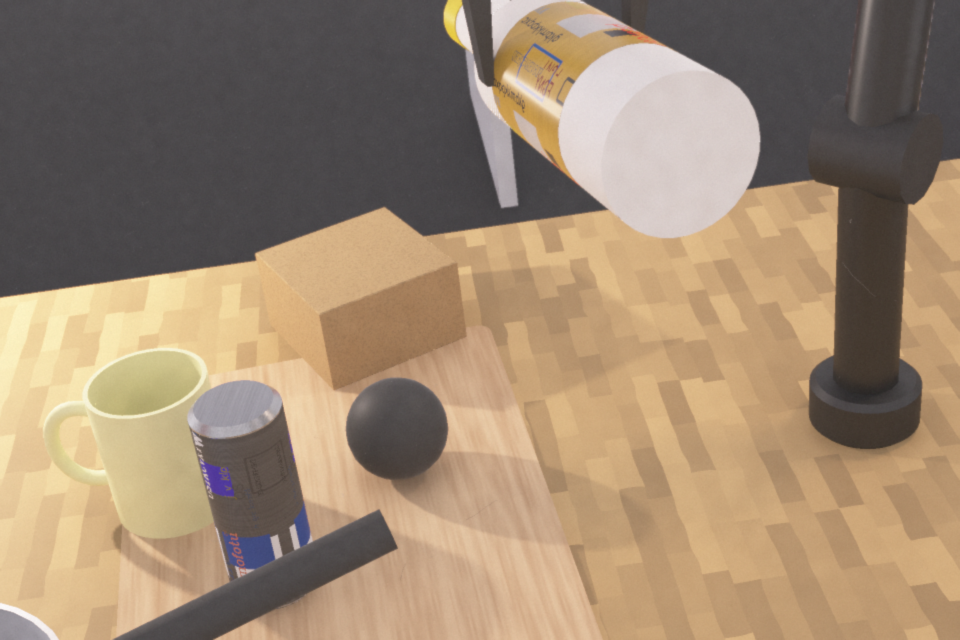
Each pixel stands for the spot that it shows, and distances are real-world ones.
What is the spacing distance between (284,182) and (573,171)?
285.1 cm

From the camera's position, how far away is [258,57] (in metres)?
4.027

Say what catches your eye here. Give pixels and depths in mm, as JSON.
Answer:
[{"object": "box", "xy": [362, 296], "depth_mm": 1020}, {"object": "mug", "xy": [142, 443], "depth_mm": 877}]

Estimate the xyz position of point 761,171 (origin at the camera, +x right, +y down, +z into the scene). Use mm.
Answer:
(609, -321, 3110)

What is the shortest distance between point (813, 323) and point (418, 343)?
0.953ft

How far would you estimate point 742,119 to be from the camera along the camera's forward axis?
0.496 metres

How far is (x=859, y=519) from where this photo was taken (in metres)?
0.866

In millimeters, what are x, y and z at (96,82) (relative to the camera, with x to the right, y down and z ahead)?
(-1066, -660, 3995)

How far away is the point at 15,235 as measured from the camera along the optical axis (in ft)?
10.597

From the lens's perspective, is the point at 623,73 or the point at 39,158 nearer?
the point at 623,73

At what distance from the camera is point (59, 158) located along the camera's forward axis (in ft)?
11.720

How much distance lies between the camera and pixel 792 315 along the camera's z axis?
3.495 ft

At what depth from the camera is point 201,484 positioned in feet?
2.980

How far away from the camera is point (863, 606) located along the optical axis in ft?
2.638

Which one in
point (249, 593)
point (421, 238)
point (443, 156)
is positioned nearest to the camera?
point (249, 593)

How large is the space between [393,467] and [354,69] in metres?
3.073

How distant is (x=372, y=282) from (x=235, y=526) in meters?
0.272

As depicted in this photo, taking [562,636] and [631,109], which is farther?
[562,636]
